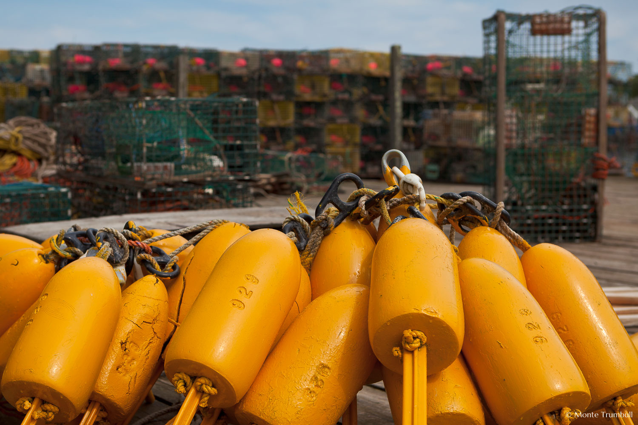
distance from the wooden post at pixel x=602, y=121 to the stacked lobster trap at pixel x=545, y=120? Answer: 0.27 m
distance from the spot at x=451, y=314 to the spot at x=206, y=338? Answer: 0.40 m
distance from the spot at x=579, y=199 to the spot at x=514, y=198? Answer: 0.32 m
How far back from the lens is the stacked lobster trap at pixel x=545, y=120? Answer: 4.32 m
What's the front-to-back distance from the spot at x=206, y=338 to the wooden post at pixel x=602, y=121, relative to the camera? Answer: 2.86 m
